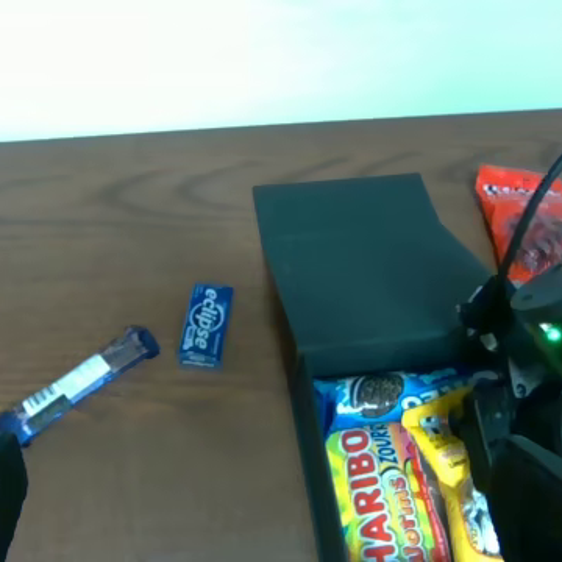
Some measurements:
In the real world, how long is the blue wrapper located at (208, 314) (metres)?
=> ~0.08 metres
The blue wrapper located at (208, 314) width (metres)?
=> ~0.04 metres
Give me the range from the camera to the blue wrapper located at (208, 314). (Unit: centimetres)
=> ~46 centimetres
